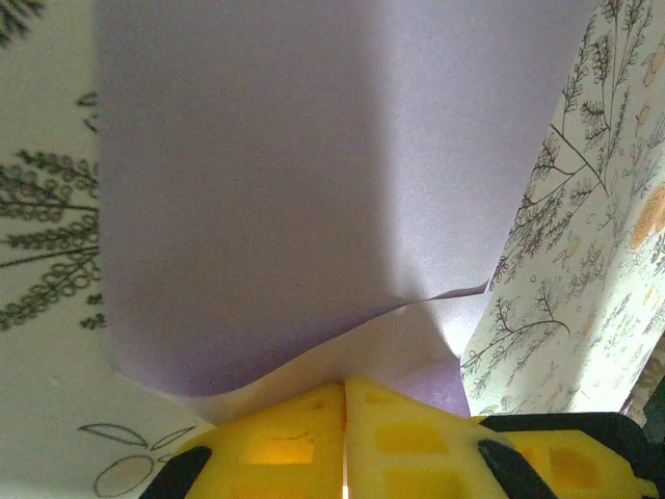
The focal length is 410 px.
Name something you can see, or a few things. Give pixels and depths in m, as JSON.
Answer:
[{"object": "folded sheet", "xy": [239, 187], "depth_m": 0.059}]

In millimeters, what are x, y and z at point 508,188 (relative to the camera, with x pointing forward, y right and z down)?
(106, 45, -16)

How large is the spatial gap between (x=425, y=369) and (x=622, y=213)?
136 mm

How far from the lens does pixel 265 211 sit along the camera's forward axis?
6.3cm

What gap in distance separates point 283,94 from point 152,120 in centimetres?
1.9

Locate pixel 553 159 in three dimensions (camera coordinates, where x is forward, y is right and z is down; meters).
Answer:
(0.117, 0.063, -0.026)

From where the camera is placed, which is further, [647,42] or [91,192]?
[647,42]

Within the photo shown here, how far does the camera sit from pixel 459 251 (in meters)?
0.103

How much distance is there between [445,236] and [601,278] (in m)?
0.153

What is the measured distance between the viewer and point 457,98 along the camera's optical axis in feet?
0.260

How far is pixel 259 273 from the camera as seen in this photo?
0.219 ft

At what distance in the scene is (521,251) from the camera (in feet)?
0.418

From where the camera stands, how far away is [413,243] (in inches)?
3.50

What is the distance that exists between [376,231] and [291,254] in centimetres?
1.9

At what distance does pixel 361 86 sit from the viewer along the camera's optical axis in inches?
2.55

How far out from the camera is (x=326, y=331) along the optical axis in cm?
8.3

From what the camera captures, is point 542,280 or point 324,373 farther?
point 542,280

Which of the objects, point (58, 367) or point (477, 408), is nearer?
point (58, 367)
